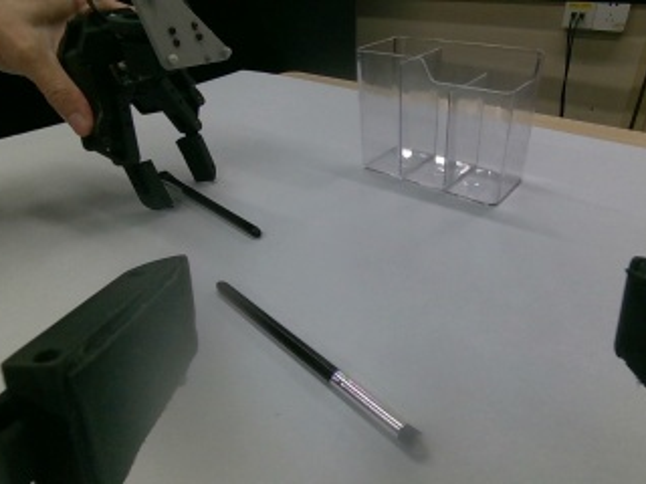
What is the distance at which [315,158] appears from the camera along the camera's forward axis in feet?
1.363

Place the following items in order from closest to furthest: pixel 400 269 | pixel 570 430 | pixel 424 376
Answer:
pixel 570 430, pixel 424 376, pixel 400 269

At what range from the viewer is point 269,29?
3.727 feet

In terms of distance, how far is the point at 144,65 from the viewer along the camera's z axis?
30.2 centimetres

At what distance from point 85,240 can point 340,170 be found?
204mm

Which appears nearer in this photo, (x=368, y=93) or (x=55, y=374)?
(x=55, y=374)

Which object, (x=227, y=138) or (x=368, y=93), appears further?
(x=227, y=138)

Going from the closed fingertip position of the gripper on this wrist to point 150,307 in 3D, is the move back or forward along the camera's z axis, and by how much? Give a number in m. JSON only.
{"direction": "back", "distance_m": 0.041}

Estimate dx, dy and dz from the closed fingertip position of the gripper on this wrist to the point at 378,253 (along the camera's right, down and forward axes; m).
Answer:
(0.017, 0.001, 0.173)

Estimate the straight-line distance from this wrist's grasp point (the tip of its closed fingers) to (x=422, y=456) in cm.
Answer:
10.1

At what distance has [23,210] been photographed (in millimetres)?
377

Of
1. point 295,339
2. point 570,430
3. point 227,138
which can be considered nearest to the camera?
point 570,430

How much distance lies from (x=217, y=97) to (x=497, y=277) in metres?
0.480

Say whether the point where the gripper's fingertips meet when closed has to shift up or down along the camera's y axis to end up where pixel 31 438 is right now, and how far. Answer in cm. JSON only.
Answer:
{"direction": "down", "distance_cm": 1.8}

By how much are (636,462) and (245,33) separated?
3.752ft

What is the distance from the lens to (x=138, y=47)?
290 mm

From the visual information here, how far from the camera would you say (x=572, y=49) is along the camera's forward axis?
4.160 feet

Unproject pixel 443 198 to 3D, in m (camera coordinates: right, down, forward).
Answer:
(0.094, -0.034, 0.334)

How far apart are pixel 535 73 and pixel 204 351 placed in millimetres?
272

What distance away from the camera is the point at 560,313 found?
224 mm

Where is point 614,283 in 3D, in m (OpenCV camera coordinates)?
(0.168, 0.024, 0.237)

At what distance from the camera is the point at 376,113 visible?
13.73 inches

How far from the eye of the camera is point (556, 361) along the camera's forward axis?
0.199 metres

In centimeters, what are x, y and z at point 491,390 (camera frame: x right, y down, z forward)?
(7.6, 6.7, 19.1)

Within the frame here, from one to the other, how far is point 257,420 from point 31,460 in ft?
0.480

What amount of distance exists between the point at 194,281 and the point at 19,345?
0.092m

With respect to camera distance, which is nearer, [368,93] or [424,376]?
[424,376]
